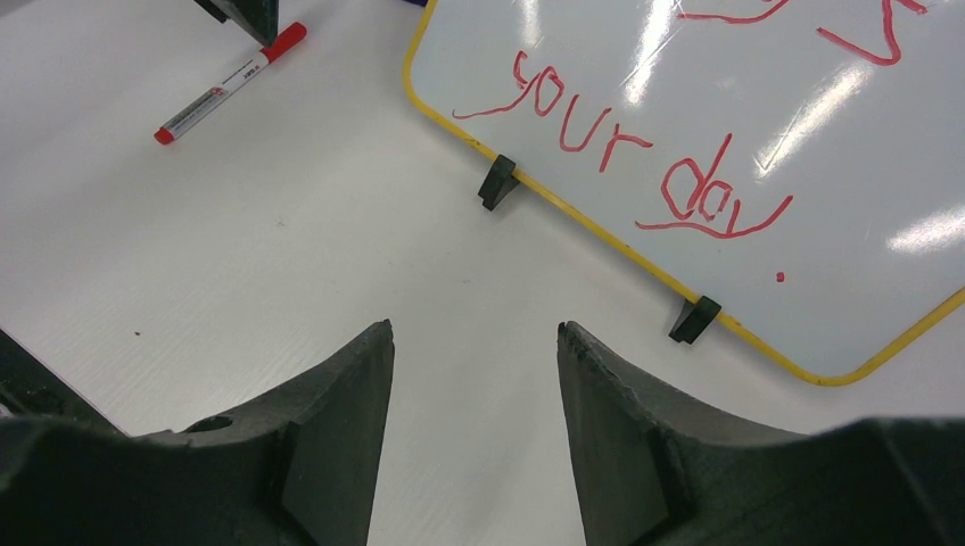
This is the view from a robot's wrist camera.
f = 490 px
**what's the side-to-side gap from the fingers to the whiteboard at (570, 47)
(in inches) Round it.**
Just about 2 in to the right.

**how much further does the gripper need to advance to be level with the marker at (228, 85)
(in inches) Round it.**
Still 10 in.

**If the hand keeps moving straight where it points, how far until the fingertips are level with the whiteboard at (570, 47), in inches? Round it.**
About 8 in.

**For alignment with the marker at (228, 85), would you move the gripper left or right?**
Confirmed: left.

